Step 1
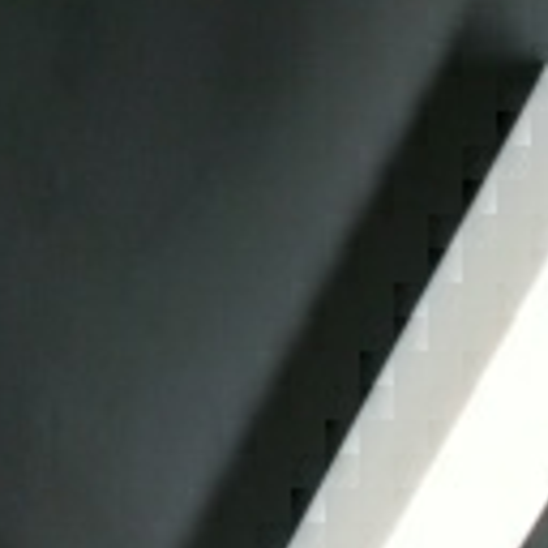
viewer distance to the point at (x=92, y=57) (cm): 13.8
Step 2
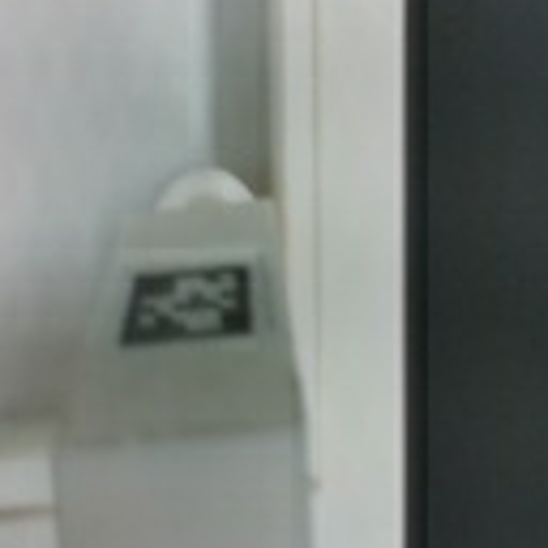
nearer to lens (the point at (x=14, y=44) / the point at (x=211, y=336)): point at (x=211, y=336)
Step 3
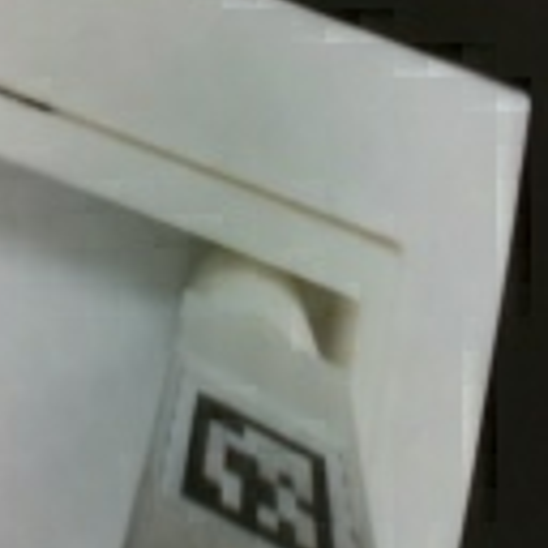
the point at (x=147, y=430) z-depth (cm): 16.1
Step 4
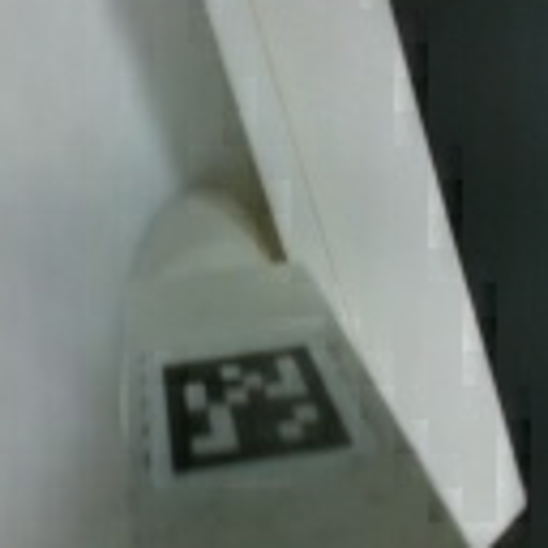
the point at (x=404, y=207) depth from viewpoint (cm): 12.5
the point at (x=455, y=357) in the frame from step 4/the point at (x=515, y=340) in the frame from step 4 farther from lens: point at (x=515, y=340) in the frame from step 4
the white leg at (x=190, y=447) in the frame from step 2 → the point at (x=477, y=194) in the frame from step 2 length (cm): 13.5
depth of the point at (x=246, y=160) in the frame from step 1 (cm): 14.5
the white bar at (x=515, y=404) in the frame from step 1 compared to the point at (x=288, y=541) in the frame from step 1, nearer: white bar at (x=515, y=404) in the frame from step 1
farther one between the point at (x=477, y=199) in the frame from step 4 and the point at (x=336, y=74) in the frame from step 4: point at (x=477, y=199) in the frame from step 4
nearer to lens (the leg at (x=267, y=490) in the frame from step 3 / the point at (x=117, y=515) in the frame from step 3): leg at (x=267, y=490) in the frame from step 3
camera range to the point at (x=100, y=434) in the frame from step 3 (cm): 16.0
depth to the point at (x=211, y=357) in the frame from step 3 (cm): 12.3
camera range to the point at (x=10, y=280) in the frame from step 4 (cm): 13.9
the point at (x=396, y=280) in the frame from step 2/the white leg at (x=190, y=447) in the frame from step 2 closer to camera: white leg at (x=190, y=447) in the frame from step 2
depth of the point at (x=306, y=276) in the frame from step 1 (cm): 15.1
